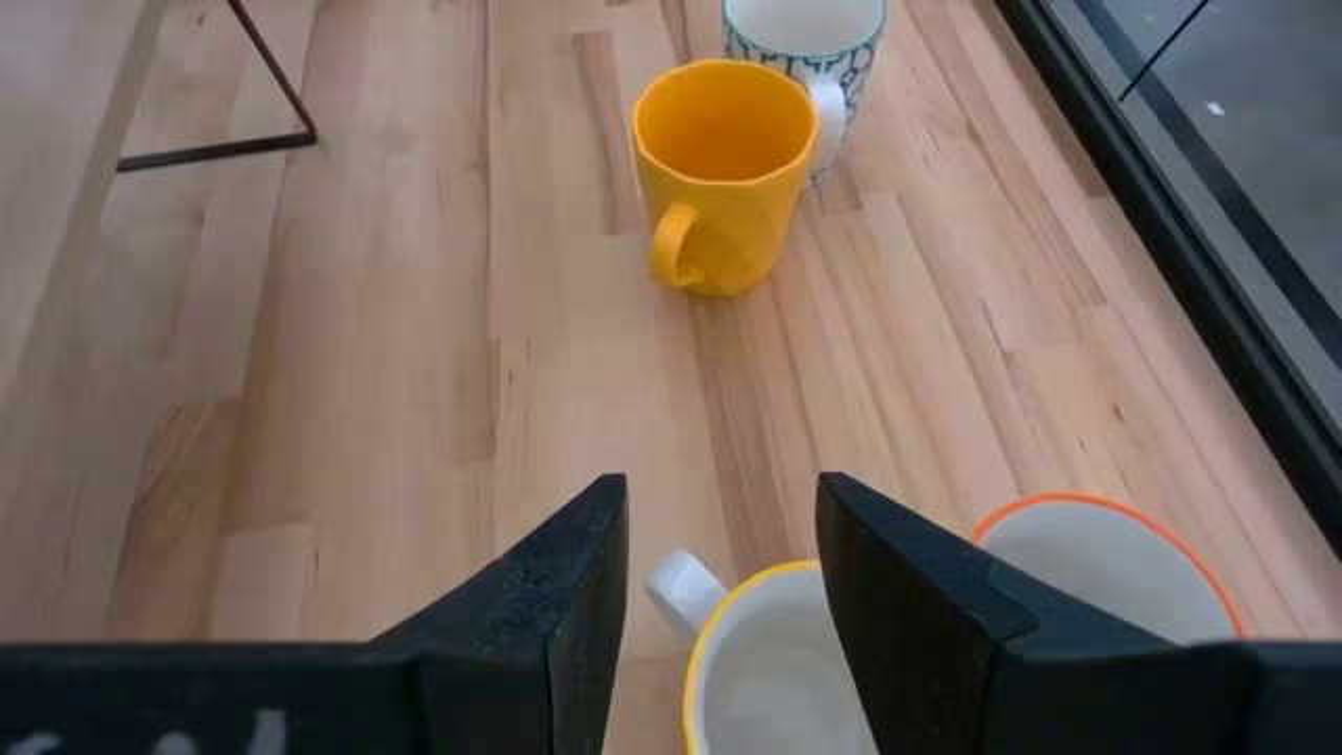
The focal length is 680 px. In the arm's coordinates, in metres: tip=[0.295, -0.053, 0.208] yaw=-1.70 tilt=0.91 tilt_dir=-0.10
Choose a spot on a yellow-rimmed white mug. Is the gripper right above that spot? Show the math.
Yellow-rimmed white mug: at (770, 701)
Where the gripper would land: (720, 636)
Error right in the image ≈ 0.020 m
Error up in the image ≈ -0.011 m
Image right, in the arm's axes = (cos(yaw), sin(yaw)) = (cos(-1.70), sin(-1.70)) = (-0.129, -0.992)
Image up, in the arm's axes = (-sin(yaw), cos(yaw)) = (0.992, -0.129)
Move = error right × image right + error up × image up = 0.020 × (-0.129, -0.992) + (-0.011) × (0.992, -0.129) = (-0.013, -0.018) m
New position = tip + move = (0.295, -0.053) + (-0.013, -0.018) = (0.282, -0.071) m
Distance to move = √((-0.013)² + (-0.018)²) = 0.022 m
Lined up (within 0.02 m)? 0.022 ≥ 0.02, so no
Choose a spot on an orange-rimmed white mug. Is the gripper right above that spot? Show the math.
Orange-rimmed white mug: at (1070, 535)
Where the gripper would land: (720, 636)
Error right in the image ≈ 0.119 m
Error up in the image ≈ 0.034 m
Image right, in the arm's axes = (cos(yaw), sin(yaw)) = (cos(-1.70), sin(-1.70)) = (-0.129, -0.992)
Image up, in the arm's axes = (-sin(yaw), cos(yaw)) = (0.992, -0.129)
Move = error right × image right + error up × image up = 0.119 × (-0.129, -0.992) + 0.034 × (0.992, -0.129) = (0.018, -0.122) m
New position = tip + move = (0.295, -0.053) + (0.018, -0.122) = (0.313, -0.175) m
Distance to move = √(0.018² + (-0.122)²) = 0.123 m
Lined up (within 0.02 m)? 0.123 ≥ 0.02, so no
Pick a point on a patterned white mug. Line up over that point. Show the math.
Patterned white mug: at (812, 38)
Where the gripper would land: (720, 636)
Error right in the image ≈ 0.055 m
Error up in the image ≈ 0.290 m
Image right, in the arm's axes = (cos(yaw), sin(yaw)) = (cos(-1.70), sin(-1.70)) = (-0.129, -0.992)
Image up, in the arm's axes = (-sin(yaw), cos(yaw)) = (0.992, -0.129)
Move = error right × image right + error up × image up = 0.055 × (-0.129, -0.992) + 0.290 × (0.992, -0.129) = (0.281, -0.092) m
New position = tip + move = (0.295, -0.053) + (0.281, -0.092) = (0.576, -0.145) m
Distance to move = √(0.281² + (-0.092)²) = 0.296 m
Already lined up (within 0.02 m)? 0.296 ≥ 0.02, so no
